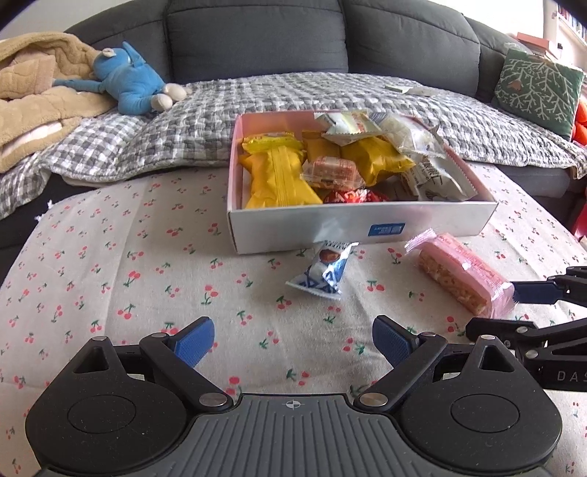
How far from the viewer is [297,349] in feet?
0.546

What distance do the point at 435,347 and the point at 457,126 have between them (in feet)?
1.501

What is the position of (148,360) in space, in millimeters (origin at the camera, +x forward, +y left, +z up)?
(76, 48, -35)

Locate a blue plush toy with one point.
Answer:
(128,78)

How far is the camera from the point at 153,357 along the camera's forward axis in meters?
0.075

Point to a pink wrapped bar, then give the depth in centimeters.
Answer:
(464, 278), 16.7 centimeters

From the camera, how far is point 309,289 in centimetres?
18.0

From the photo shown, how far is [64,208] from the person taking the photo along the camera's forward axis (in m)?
0.291

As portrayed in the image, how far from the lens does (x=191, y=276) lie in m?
0.211

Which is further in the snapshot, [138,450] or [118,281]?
[118,281]

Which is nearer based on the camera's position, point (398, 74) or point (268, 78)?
point (268, 78)

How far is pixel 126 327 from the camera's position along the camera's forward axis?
6.78 inches

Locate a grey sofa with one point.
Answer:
(257, 37)

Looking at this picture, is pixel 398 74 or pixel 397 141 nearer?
pixel 397 141

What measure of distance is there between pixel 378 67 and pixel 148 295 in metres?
0.927

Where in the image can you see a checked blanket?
[220,110]

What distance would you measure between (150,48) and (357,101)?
2.310 feet

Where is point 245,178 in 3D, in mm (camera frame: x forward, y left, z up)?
(286, 52, 82)

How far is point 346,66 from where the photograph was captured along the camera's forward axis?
74.5 centimetres

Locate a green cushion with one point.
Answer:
(538, 90)

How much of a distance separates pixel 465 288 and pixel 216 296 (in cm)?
18.3

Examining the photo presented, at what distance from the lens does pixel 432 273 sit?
194 mm
